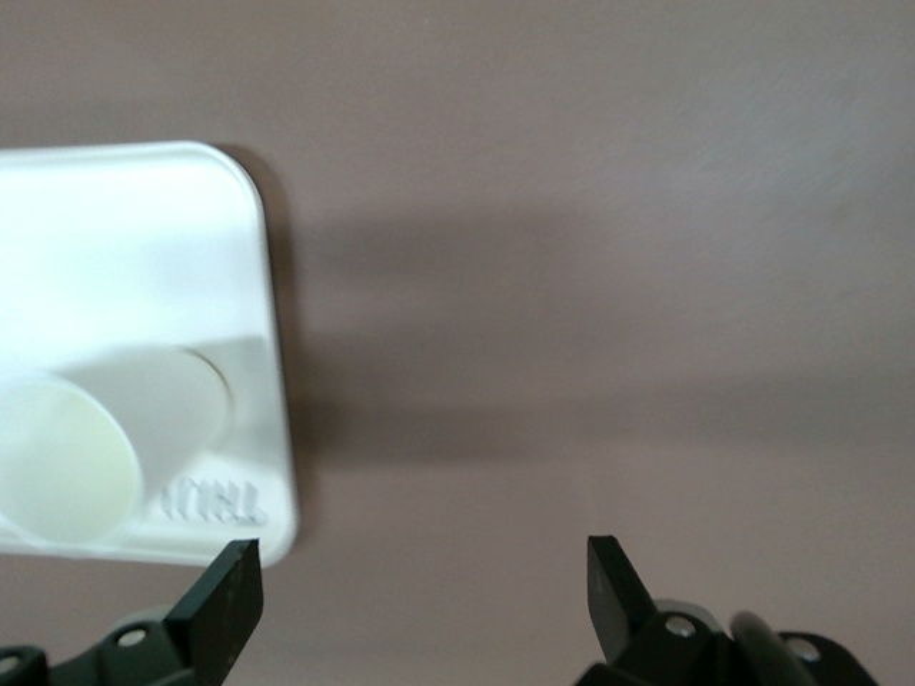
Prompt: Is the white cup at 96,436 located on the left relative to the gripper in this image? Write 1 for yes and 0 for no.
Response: 1

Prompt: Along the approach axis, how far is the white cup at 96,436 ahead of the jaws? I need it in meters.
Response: 0.099 metres.

